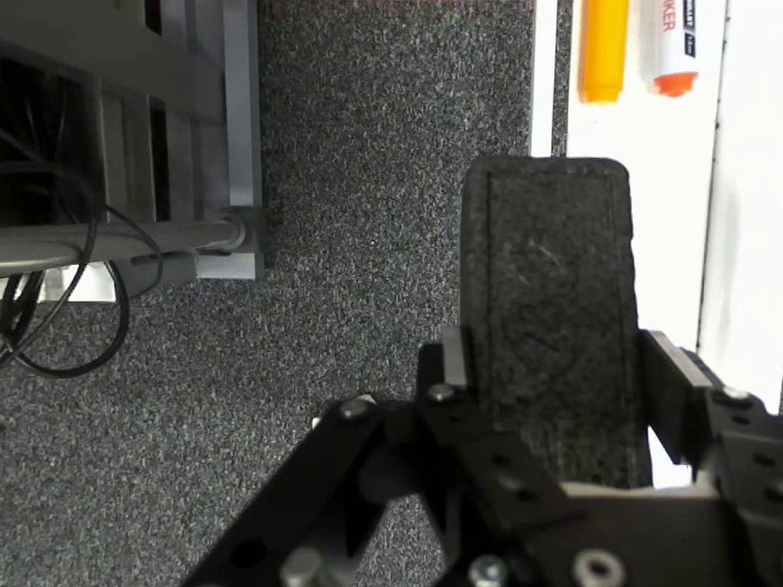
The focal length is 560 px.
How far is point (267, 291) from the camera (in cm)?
105.2
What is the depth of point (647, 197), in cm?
24.9
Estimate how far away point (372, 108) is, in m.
1.00
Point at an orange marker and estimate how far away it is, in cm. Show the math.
Position in the image: (600, 68)
Endpoints: (582, 49), (624, 52)
Apparent size = √((624 − 582)² + (52 − 49)²) = 42 px
Actual size ≈ 1.7 cm
Depth = focal length × actual size ÷ apparent size = 560 × 1.7 ÷ 42 = 22.7 cm
